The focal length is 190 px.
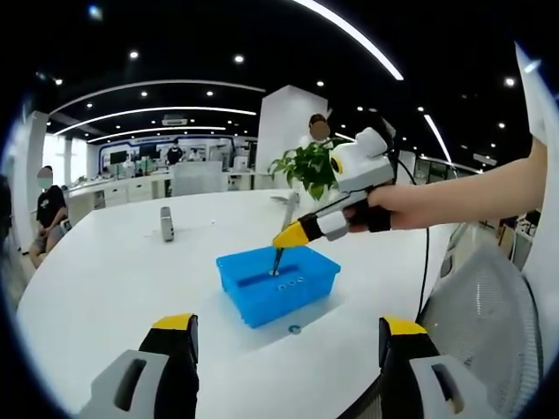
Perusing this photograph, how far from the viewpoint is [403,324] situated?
0.07m

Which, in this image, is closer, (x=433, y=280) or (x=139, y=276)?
(x=139, y=276)

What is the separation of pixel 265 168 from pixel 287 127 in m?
0.87

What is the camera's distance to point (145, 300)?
0.22 meters

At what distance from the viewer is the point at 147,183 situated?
6.552 feet

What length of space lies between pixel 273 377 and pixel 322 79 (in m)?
3.54

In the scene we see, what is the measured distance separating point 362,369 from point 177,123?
5762 millimetres

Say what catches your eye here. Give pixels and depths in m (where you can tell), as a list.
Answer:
- table (103, 273)
- container (262, 308): 0.202 m

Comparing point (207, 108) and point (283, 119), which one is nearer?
point (283, 119)

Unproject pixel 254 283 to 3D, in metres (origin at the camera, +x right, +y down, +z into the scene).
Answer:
(-0.044, 0.126, 0.299)

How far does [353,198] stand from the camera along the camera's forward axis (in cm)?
21.1

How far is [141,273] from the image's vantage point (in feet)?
0.92

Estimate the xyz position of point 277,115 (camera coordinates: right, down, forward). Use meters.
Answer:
(-0.051, -1.677, 2.997)

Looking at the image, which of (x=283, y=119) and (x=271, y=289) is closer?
(x=271, y=289)

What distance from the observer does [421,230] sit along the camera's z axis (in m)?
0.67

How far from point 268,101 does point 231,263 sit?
368.5cm

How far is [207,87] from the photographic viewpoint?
313.5cm

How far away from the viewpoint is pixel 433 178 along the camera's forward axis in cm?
379.8
